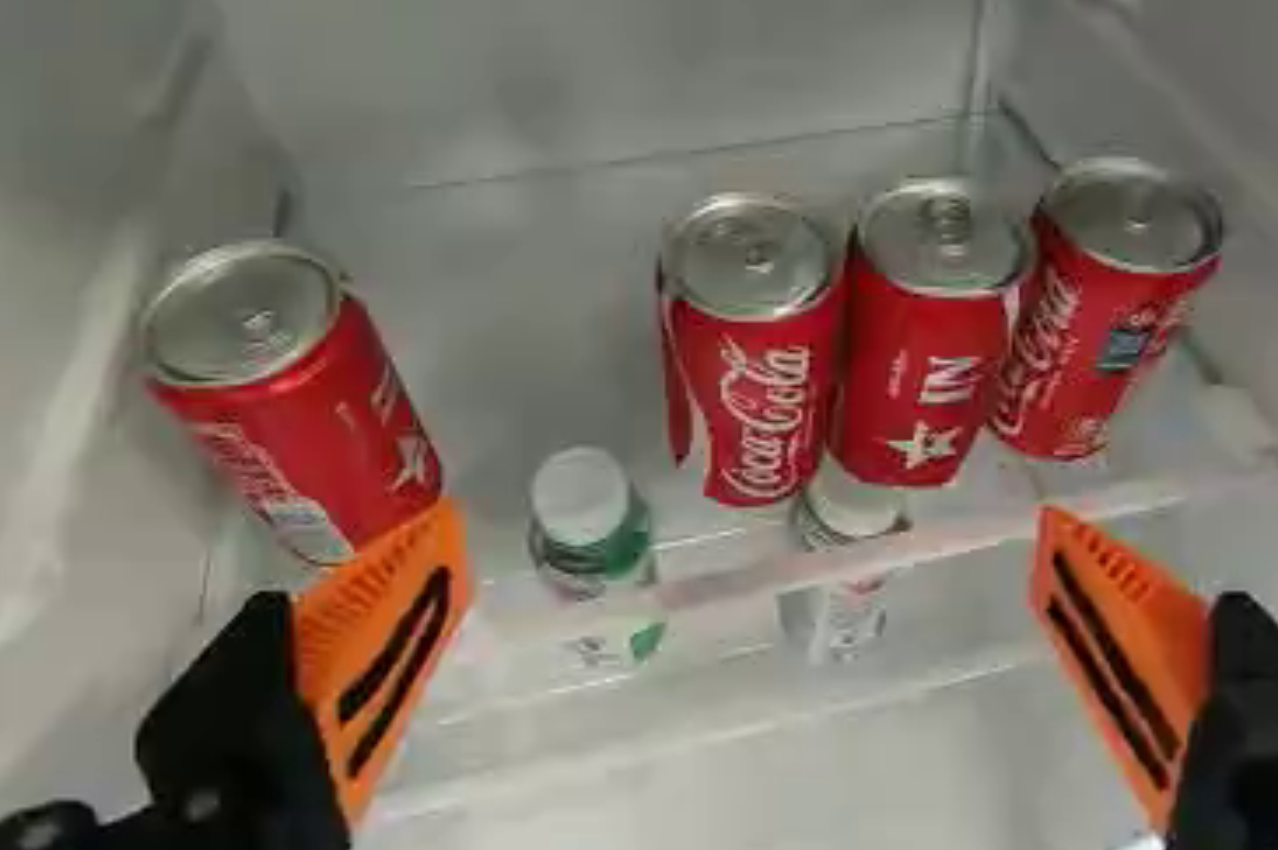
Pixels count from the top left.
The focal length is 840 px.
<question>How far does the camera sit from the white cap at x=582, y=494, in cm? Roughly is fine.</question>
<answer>35 centimeters</answer>
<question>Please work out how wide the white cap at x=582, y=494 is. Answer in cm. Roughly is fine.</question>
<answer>4 centimeters</answer>
